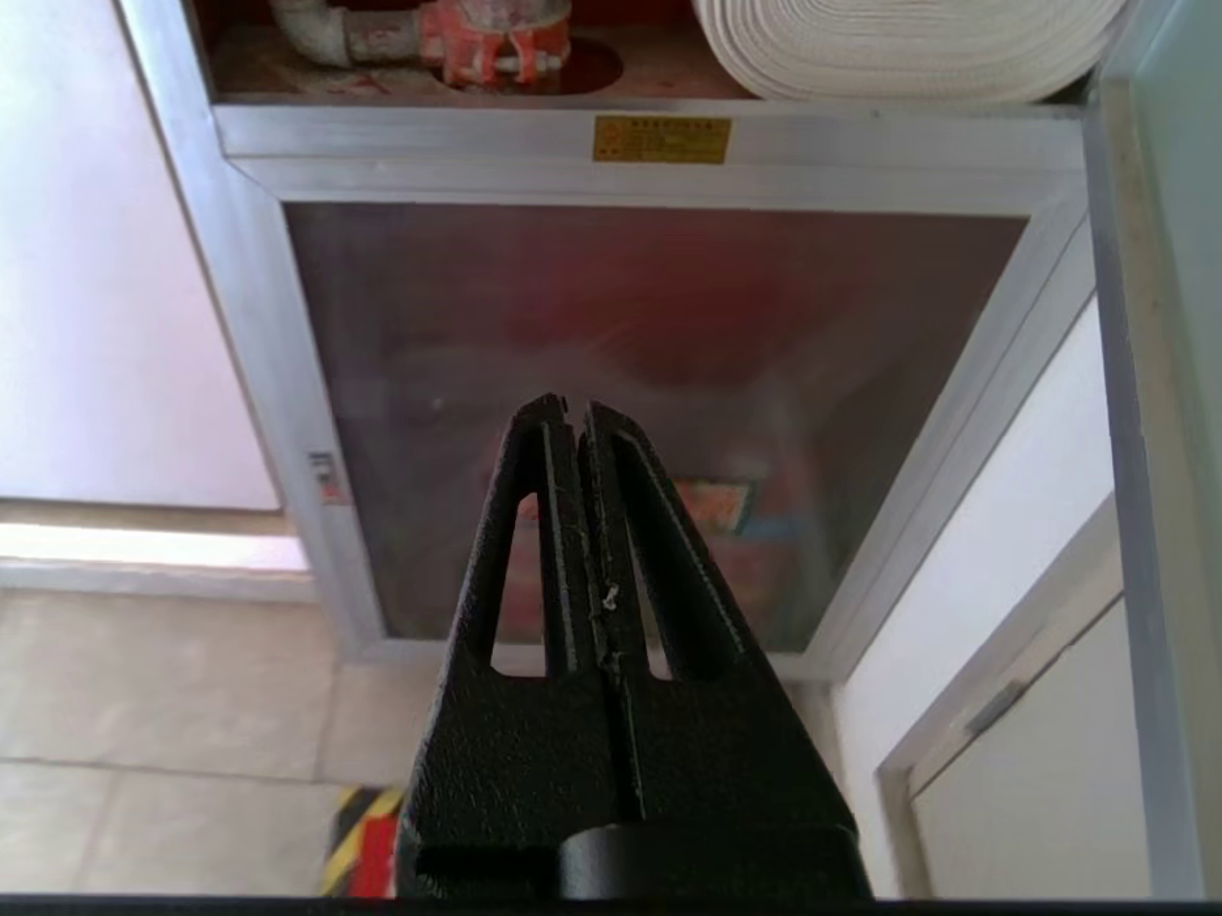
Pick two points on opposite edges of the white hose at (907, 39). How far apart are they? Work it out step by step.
Actual size ≈ 25.2 cm
Edges: (709, 39), (1110, 39)
Size in pixels = 1110 − 709 = 401 px
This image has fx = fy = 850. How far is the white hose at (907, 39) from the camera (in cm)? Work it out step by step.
Depth = focal length × actual size ÷ size in pixels = 850 × 25.2 ÷ 401 = 53.4 cm
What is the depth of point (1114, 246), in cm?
42.7
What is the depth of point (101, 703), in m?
1.323
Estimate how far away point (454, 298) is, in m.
0.704
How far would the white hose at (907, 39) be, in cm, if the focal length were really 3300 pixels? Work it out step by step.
Depth = focal length × actual size ÷ size in pixels = 3300 × 25.2 ÷ 401 = 207.4 cm
